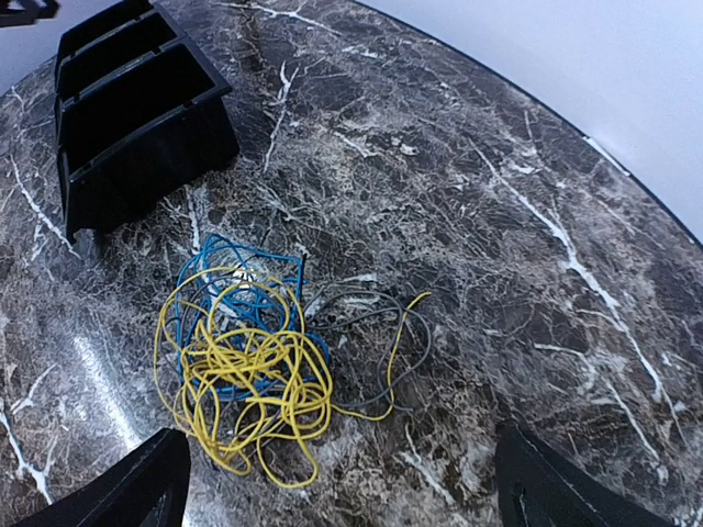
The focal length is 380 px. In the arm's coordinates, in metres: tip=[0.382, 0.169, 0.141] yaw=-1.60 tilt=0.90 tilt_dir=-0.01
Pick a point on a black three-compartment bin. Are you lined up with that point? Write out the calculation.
Black three-compartment bin: pixel (135, 99)
Going straight down, the gripper lands at: (350, 445)
Offset right in the picture ≈ -0.204 m
Offset up in the picture ≈ 0.285 m
Picture right, in the arm's axes = (cos(yaw), sin(yaw)) = (cos(-1.60), sin(-1.60)) = (-0.029, -1.000)
Picture up, in the arm's axes = (-sin(yaw), cos(yaw)) = (1.000, -0.029)
Move = offset right * picture right + offset up * picture up = -0.204 * (-0.029, -1.000) + 0.285 * (1.000, -0.029) = (0.291, 0.196) m
Target = tip + move = (0.382, 0.169) + (0.291, 0.196) = (0.673, 0.365) m
Distance to move = sqrt(0.291^2 + 0.196^2) = 0.351 m
Lined up (within 0.02 m)? 0.351 >= 0.02, so no
